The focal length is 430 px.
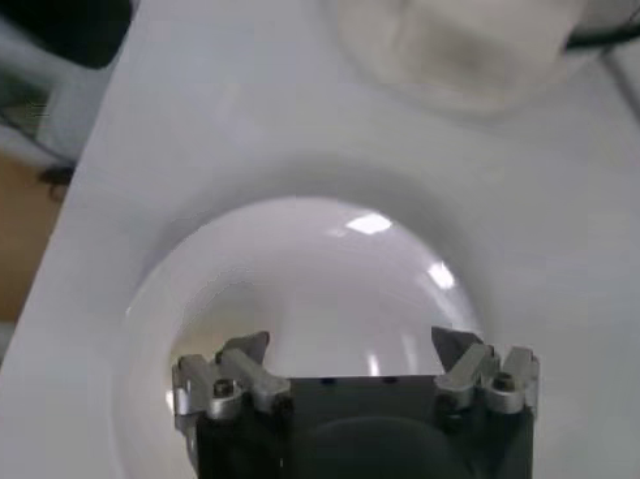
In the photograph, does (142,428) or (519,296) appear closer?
(142,428)

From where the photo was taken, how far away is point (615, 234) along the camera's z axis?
1.362ft

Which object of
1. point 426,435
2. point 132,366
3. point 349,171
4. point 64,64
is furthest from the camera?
point 64,64

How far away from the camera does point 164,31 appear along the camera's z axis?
1.291ft

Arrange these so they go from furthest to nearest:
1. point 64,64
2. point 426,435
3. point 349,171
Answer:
point 64,64 → point 349,171 → point 426,435

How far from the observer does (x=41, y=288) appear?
372 millimetres

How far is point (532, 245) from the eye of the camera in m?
0.408

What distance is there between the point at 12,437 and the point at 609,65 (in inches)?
25.72

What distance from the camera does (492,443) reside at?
131 mm

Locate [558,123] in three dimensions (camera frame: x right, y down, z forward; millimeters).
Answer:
(239, -117, 418)

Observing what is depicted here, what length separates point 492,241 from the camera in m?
0.405

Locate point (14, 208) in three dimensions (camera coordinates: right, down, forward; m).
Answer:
(-0.754, -0.075, 1.093)

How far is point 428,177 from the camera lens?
40.4 centimetres

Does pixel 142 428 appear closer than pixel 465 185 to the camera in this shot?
Yes

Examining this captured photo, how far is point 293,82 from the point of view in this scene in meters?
0.400

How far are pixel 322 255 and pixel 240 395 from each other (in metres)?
0.239

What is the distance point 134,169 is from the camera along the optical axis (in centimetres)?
38.5

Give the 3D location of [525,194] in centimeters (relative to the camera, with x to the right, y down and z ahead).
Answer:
(20.2, -4.4, 41.1)

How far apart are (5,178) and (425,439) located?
1282mm

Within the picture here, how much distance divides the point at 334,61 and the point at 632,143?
12.41 inches

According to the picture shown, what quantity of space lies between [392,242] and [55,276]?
290 millimetres

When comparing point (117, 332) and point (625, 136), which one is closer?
point (117, 332)

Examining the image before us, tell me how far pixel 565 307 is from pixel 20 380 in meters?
0.494
